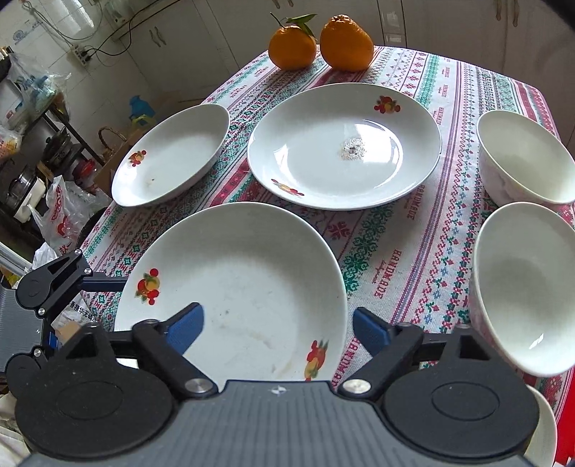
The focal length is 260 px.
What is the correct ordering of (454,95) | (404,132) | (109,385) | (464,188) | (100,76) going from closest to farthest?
(109,385), (464,188), (404,132), (454,95), (100,76)

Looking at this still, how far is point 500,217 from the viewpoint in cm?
12.3

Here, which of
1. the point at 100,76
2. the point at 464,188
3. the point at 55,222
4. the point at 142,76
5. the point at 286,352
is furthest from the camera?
the point at 142,76

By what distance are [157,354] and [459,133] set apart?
32.3 centimetres

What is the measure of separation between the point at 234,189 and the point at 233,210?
0.07m

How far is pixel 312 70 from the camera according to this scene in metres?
0.37

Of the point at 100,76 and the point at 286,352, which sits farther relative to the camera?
the point at 100,76

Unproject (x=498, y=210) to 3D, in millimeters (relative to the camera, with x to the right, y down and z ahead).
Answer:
(134, -22, 121)

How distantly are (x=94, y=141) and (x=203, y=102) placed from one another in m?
1.48

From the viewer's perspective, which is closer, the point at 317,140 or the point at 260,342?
the point at 260,342

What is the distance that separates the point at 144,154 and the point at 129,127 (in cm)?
156.5

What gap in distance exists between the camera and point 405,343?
7.7cm

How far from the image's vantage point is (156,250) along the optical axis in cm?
21.8

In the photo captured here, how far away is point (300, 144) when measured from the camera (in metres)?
0.27

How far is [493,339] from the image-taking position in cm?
9.5

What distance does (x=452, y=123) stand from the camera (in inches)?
9.23

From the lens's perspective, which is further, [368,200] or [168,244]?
[168,244]

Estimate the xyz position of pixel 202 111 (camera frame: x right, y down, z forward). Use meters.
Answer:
(-0.106, -0.189, 0.329)

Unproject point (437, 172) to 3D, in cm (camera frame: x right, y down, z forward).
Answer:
(14.7, -6.8, 21.0)

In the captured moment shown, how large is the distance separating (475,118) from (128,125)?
75.24 inches

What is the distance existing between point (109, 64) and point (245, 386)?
200.3 centimetres

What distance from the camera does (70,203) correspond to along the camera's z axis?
3.038 ft

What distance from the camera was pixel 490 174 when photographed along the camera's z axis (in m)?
0.15
